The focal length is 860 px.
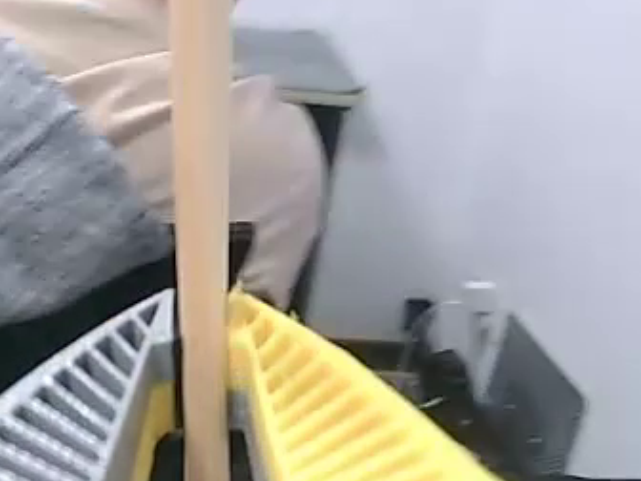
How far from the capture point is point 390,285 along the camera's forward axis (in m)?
1.73

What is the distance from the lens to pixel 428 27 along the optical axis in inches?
61.93

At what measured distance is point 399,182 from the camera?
65.61 inches

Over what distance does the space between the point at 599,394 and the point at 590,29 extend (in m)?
0.53

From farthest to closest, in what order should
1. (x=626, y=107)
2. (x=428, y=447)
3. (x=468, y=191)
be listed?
(x=468, y=191) → (x=626, y=107) → (x=428, y=447)

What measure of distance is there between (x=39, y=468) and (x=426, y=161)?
1590 millimetres

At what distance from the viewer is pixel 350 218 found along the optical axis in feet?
5.55

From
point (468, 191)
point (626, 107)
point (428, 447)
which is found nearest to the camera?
point (428, 447)

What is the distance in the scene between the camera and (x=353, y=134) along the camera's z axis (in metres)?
1.64

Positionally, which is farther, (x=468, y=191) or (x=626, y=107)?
(x=468, y=191)

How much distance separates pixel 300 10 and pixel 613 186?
65.2cm

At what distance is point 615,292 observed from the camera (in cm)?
123.6

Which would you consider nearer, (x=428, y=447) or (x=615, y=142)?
(x=428, y=447)

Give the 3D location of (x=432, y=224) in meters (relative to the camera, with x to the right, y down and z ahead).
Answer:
(0.215, -0.032, 1.692)

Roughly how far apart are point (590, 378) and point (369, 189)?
1.847 ft

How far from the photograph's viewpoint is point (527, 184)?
4.794ft

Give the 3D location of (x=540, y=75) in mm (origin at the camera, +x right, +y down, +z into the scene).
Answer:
(360, -271, 1424)

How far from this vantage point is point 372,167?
1.66m

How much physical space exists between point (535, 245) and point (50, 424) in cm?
138.9

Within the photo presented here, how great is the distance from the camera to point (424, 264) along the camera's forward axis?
5.635ft

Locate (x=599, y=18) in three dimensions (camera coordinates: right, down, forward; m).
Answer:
(0.407, -0.325, 1.270)

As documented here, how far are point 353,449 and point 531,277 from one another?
54.73 inches
